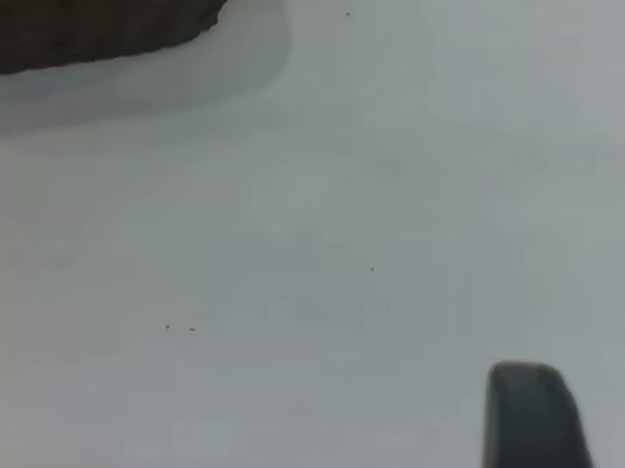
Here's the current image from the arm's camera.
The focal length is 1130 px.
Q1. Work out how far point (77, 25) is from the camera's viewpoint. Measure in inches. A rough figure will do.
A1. 18 inches.

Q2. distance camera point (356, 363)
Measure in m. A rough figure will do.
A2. 0.45 metres.

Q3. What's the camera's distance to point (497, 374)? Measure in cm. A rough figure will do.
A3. 45 centimetres.

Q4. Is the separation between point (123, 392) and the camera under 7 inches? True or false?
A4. False.

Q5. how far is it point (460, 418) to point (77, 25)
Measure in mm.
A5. 218 millimetres.

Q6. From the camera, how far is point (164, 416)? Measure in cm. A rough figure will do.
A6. 44 centimetres.

